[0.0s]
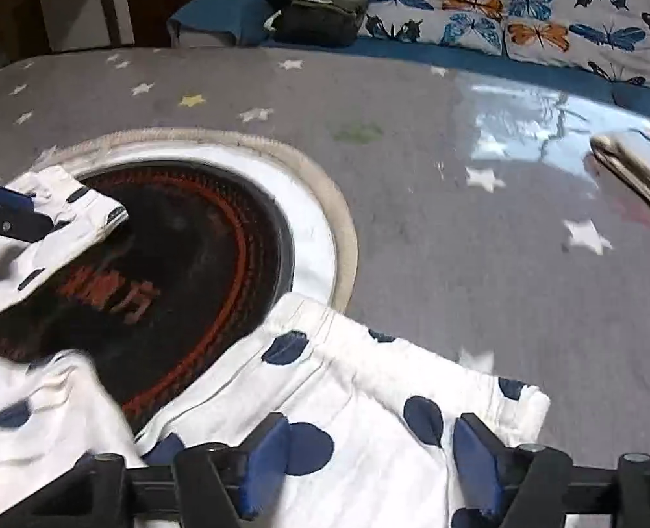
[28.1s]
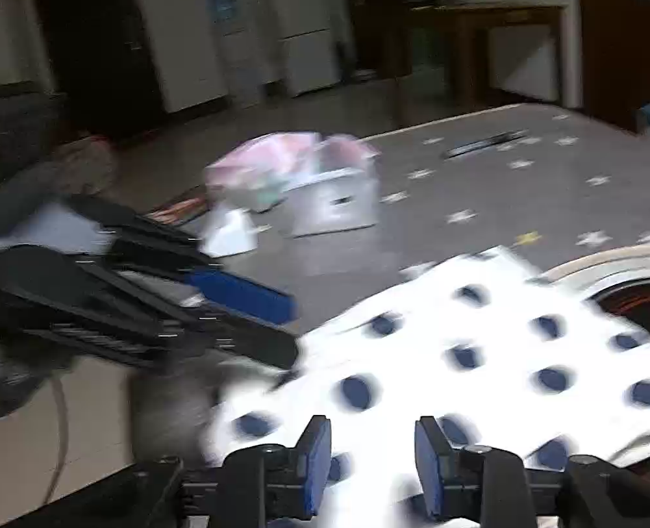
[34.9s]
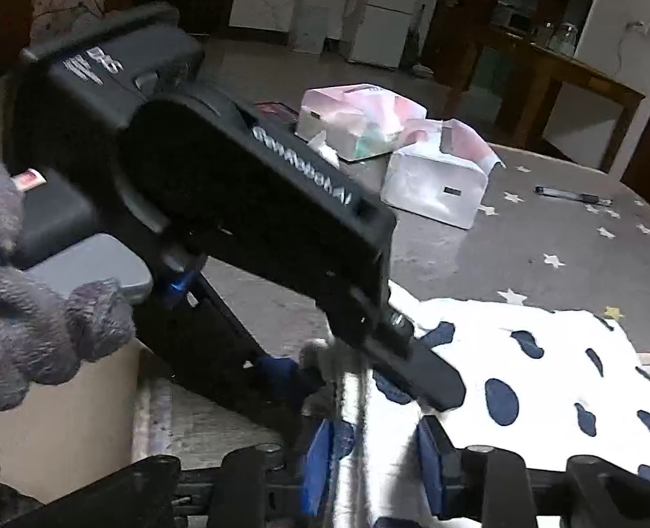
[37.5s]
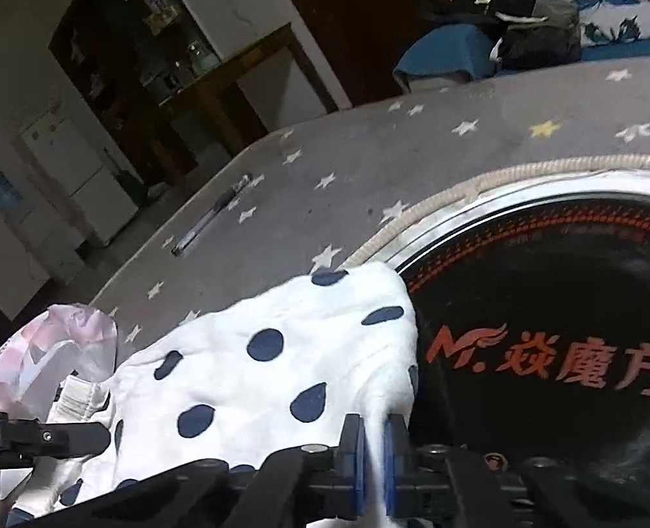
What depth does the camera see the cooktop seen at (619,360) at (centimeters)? about 16.6 centimetres
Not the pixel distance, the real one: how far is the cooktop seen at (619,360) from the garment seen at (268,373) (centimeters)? about 14.8 centimetres
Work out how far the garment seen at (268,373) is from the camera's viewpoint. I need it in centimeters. about 20.3 centimetres
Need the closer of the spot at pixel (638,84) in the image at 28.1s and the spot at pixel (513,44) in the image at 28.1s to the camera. the spot at pixel (638,84) in the image at 28.1s
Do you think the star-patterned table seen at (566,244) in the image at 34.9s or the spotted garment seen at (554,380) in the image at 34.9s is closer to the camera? the spotted garment
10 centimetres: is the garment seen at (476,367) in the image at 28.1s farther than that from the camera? yep
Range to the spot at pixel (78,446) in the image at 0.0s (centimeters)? about 14.8 centimetres
